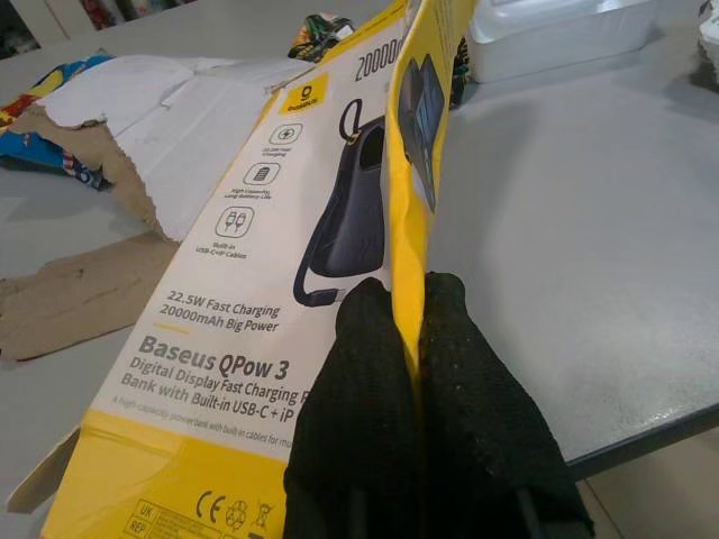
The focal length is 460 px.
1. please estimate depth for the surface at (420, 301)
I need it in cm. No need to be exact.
8 cm
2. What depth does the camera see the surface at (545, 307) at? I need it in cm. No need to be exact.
17 cm
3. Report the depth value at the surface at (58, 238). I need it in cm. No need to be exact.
27 cm
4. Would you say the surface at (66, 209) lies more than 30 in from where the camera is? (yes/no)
No
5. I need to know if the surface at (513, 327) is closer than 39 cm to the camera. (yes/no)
Yes
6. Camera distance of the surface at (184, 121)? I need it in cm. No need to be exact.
27 cm
